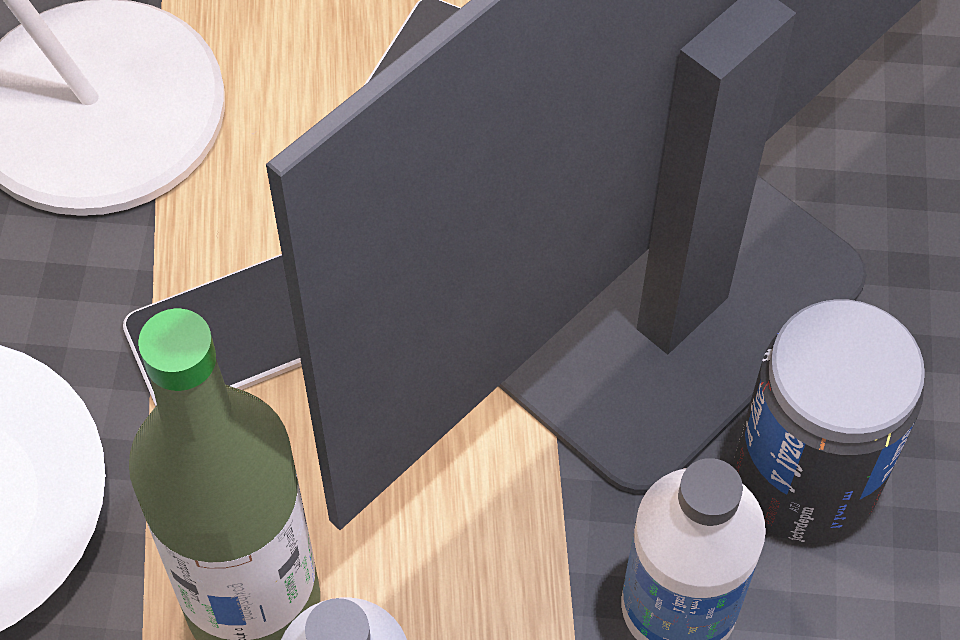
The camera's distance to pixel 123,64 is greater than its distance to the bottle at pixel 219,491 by 354 mm.
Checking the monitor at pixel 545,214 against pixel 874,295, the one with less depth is the monitor at pixel 545,214.
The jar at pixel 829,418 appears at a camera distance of 915 mm.
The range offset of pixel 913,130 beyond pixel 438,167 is 432 mm.
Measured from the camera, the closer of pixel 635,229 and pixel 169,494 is pixel 169,494.
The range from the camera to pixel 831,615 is 1014 mm.
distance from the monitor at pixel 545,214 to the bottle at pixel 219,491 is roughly 200 mm
